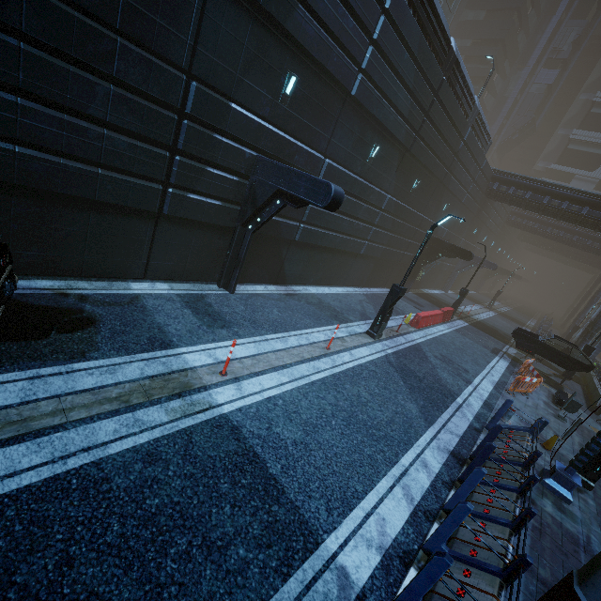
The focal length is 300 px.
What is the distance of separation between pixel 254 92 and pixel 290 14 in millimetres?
2197

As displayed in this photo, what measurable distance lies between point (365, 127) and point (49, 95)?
1123cm

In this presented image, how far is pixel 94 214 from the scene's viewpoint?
7961mm

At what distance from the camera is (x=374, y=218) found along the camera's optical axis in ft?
56.0

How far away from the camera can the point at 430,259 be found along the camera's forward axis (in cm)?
2386

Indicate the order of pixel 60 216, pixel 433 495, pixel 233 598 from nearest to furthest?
pixel 233 598
pixel 433 495
pixel 60 216

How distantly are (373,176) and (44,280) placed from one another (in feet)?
46.3

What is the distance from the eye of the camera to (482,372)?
14.4m

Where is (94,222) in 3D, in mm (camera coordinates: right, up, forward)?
(-5520, 2100, 8047)

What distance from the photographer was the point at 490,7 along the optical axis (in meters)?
46.4

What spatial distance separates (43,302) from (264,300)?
6.81 meters

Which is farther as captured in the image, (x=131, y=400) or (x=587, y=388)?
(x=587, y=388)

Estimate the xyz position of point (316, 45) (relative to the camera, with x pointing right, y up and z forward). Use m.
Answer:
(0.52, 8.12, 9.57)

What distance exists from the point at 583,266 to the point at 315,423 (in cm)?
7235

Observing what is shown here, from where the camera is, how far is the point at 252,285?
13.2 meters

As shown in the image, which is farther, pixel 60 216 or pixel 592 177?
pixel 592 177

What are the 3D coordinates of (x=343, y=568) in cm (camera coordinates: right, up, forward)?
(62, -387, 434)

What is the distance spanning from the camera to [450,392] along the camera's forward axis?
435 inches

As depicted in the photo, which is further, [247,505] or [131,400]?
[131,400]

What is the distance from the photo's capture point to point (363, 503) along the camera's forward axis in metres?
5.43

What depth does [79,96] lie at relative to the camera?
649 centimetres

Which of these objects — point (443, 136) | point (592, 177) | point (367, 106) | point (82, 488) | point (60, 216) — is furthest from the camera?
point (592, 177)

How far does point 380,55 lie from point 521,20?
5691cm
